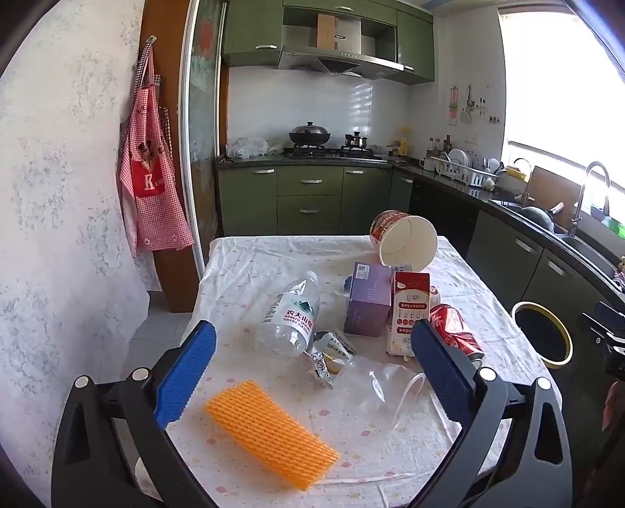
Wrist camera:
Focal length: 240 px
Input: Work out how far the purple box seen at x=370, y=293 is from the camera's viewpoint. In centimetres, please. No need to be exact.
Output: The purple box seen at x=370, y=293 appears at a camera distance of 30 centimetres.
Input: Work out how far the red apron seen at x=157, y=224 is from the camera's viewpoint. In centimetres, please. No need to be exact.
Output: The red apron seen at x=157, y=224 appears at a camera distance of 91 centimetres.
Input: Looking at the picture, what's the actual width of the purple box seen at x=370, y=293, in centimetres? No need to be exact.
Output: Measured across, the purple box seen at x=370, y=293 comes to 5 centimetres.
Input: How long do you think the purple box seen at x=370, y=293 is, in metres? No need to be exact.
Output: In real life, the purple box seen at x=370, y=293 is about 0.10 metres long.
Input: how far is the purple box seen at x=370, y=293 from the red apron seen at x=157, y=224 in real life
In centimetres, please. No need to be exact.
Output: Straight-line distance, the red apron seen at x=157, y=224 to the purple box seen at x=370, y=293: 99 centimetres.
